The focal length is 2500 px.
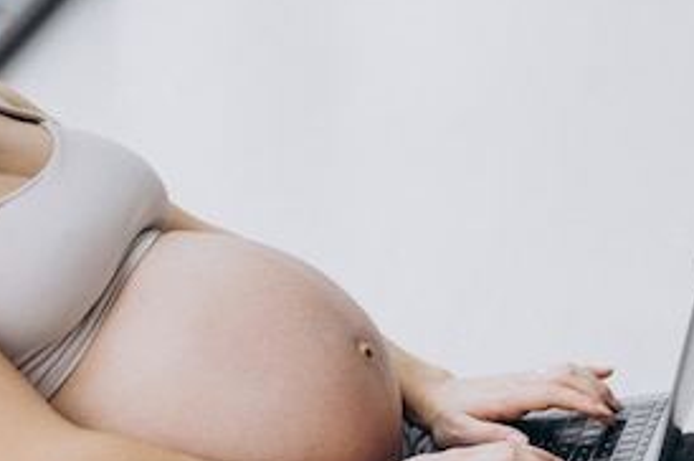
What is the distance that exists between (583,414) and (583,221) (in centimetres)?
154

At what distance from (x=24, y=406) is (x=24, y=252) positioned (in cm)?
16

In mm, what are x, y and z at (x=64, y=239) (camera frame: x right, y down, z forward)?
(-238, 7, 2100)

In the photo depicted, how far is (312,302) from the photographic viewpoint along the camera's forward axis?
7.11 ft

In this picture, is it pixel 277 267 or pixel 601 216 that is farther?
pixel 601 216

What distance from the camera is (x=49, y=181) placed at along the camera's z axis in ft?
7.01

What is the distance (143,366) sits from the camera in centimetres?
210

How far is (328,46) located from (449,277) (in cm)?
123

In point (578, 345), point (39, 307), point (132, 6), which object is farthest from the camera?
point (132, 6)

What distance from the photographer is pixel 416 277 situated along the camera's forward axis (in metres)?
3.56

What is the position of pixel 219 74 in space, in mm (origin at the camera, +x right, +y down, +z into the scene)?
(-231, -281, 4512)

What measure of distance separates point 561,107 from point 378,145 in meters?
0.40

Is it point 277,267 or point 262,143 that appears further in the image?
point 262,143

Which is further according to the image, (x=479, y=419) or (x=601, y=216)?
(x=601, y=216)

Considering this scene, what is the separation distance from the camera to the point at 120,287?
85.3 inches

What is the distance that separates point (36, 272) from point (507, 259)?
1639 mm

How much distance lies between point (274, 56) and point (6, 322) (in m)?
2.60

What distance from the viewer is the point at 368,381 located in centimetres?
217

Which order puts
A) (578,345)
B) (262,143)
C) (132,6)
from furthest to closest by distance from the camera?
(132,6) > (262,143) > (578,345)

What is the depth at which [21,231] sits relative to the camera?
2083 millimetres

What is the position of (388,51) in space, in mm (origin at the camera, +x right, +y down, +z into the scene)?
(78, -334, 4689)

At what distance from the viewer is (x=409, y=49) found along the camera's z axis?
471cm

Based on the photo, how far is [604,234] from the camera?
377cm
